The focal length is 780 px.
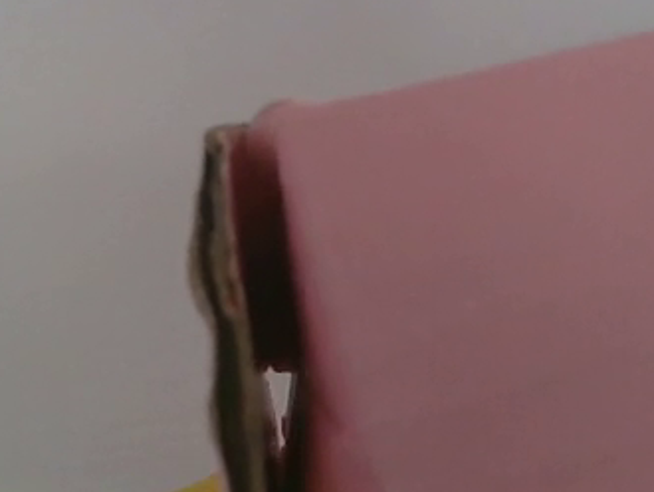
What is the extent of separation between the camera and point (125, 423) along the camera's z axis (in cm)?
19.7

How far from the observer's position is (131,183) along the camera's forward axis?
222 millimetres

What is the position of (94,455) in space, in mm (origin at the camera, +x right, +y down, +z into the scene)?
(-59, 53, 193)

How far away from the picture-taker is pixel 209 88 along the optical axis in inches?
9.44

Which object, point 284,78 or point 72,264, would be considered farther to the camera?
point 284,78

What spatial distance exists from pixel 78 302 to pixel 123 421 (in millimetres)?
34

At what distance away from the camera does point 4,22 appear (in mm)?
230

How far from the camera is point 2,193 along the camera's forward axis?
21.0cm

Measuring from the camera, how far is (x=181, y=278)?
0.215 m

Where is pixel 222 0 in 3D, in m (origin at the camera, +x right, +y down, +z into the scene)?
(-0.035, -0.081, 0.254)

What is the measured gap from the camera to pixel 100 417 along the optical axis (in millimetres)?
196

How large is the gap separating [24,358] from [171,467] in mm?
47

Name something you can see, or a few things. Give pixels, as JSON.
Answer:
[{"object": "pink box", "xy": [593, 379]}]

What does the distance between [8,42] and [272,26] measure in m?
0.084

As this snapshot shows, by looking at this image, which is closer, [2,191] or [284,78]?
[2,191]

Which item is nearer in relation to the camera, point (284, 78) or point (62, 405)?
point (62, 405)

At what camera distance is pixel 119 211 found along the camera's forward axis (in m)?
0.218

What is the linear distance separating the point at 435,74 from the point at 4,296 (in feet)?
0.509
